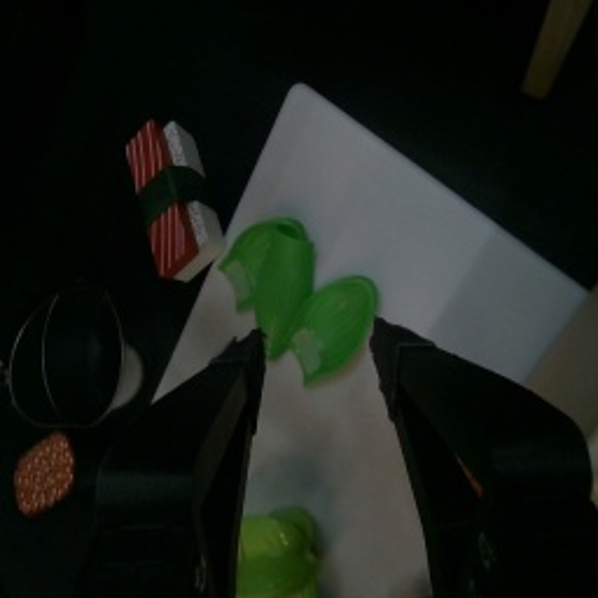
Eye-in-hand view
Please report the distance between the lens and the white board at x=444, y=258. roughly 19.1 centimeters
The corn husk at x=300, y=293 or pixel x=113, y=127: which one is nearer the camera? the corn husk at x=300, y=293
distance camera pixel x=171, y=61 roughly 27.5 centimeters
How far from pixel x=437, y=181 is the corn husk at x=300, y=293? roughly 8.7 centimeters
